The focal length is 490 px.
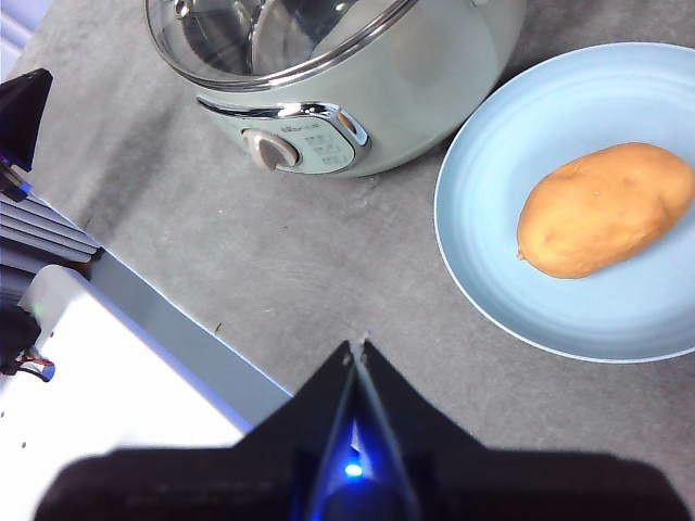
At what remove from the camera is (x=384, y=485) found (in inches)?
3.48

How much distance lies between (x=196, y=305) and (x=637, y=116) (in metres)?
0.363

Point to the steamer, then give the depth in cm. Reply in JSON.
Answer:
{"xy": [358, 76], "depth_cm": 26.8}

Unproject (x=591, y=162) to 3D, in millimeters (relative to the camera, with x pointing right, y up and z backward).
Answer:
(128, 53, -267)

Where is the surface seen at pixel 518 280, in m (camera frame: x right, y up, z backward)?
(0.105, -0.014, -0.316)

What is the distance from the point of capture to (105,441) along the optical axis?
0.426 m

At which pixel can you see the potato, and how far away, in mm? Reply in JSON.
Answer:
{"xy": [605, 210], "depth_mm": 255}

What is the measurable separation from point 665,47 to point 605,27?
2.26 inches

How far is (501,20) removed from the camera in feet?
0.977

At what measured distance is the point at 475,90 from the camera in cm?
32.5

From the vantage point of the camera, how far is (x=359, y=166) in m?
0.342

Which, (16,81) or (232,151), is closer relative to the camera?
(16,81)

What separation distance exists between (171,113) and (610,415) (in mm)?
474

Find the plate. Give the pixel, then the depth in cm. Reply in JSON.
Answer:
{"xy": [510, 282], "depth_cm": 31.7}

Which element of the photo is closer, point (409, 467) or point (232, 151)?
point (409, 467)

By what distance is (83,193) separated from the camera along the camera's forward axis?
21.00 inches

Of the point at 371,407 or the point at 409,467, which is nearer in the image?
the point at 409,467

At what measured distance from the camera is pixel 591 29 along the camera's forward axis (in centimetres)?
34.9

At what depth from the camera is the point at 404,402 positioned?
0.095 meters

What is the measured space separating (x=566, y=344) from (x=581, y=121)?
0.496 feet
